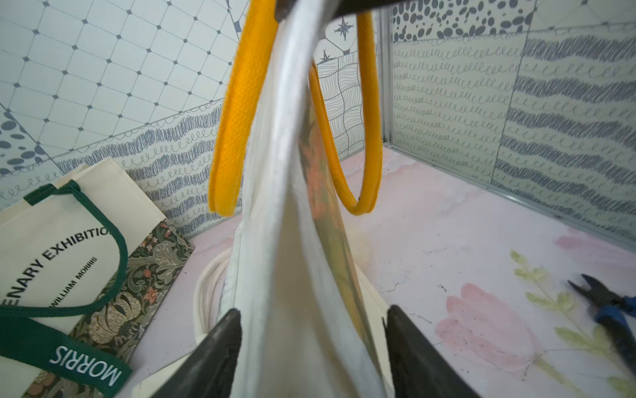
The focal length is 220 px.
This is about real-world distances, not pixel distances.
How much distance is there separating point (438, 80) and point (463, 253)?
1.330 ft

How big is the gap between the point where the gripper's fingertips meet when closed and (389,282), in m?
0.315

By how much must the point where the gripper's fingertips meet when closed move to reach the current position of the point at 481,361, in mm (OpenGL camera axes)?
(202, -139, -174)

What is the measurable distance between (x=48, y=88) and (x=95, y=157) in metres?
0.122

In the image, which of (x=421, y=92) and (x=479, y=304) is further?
(x=421, y=92)

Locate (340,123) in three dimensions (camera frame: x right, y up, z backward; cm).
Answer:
(8.3, 20.1, -69.0)

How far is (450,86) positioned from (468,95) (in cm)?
4.6

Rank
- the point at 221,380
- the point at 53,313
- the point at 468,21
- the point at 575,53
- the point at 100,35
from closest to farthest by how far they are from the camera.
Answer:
the point at 221,380, the point at 53,313, the point at 575,53, the point at 100,35, the point at 468,21

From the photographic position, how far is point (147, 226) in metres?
0.451

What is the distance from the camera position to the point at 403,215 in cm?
47.4

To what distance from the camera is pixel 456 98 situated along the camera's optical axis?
537 mm

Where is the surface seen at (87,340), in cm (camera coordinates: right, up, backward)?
(-33.4, -20.4, -32.9)

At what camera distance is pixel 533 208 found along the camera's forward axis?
42.1cm

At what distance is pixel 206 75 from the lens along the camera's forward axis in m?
0.480

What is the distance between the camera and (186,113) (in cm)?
49.0

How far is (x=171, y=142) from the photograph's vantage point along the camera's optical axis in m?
0.499

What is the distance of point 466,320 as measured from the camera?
0.305 m

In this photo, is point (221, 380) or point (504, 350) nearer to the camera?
point (221, 380)

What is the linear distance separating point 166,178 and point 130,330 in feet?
0.951

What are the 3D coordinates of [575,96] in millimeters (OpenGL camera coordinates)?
(430, 149, -366)

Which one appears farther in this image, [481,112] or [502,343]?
[481,112]

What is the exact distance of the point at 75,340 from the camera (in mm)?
308

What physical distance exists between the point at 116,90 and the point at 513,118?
78.3cm

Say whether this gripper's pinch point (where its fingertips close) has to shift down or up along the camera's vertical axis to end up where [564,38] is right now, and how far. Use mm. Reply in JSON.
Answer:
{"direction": "up", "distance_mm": 277}

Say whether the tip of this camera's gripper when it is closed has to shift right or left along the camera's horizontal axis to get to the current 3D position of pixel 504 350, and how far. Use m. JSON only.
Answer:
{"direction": "right", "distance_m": 0.232}

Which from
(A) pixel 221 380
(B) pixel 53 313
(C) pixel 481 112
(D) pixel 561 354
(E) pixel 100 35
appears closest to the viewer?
(A) pixel 221 380

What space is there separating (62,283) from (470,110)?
81.3cm
